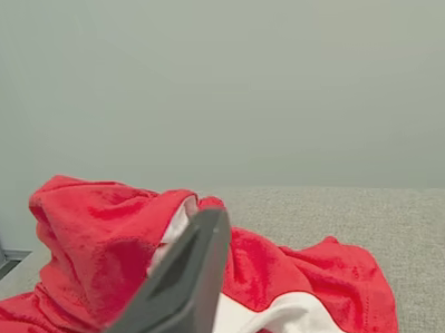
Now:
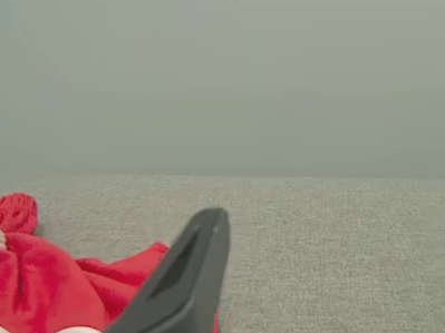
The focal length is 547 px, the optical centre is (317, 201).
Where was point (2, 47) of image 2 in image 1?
[156, 78]
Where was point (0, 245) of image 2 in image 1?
hidden
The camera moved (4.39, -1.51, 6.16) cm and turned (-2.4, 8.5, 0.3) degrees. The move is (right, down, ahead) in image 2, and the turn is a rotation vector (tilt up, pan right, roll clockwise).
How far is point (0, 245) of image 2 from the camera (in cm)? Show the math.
In image 1: hidden, so can't triangulate
Estimated depth ≈ 27.3 cm
